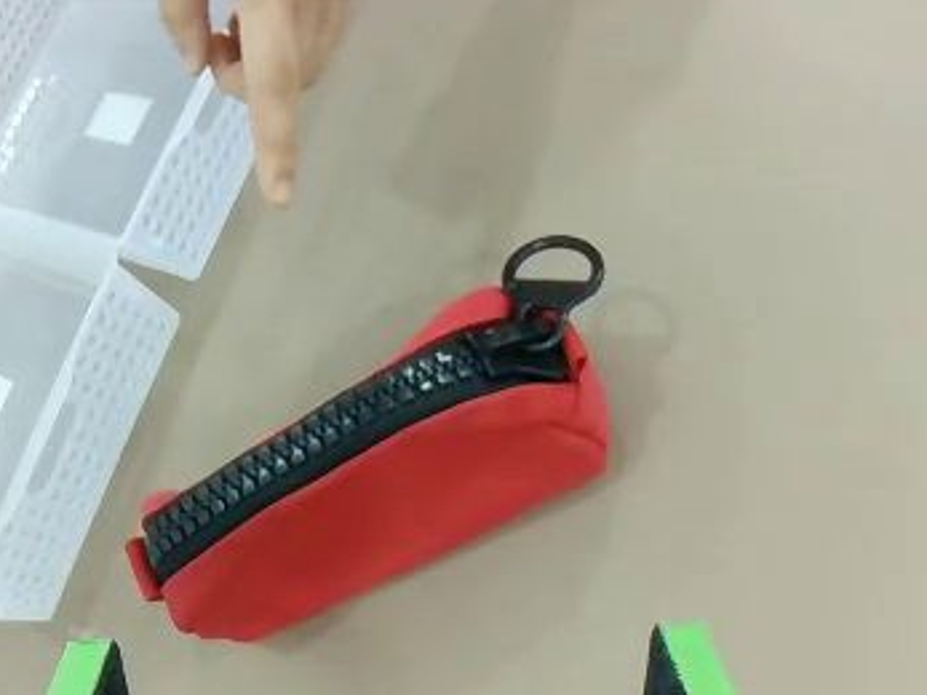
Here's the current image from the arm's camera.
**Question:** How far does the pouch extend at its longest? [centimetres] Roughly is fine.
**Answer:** approximately 20 centimeters

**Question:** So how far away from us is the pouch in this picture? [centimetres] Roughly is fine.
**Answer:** approximately 36 centimeters

